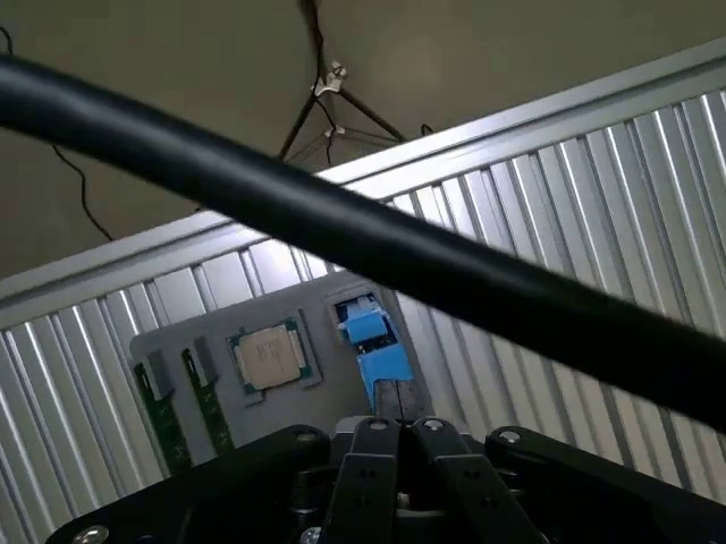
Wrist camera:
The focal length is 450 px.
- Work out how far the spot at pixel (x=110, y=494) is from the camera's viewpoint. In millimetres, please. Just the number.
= 357
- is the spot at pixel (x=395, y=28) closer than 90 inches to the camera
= Yes
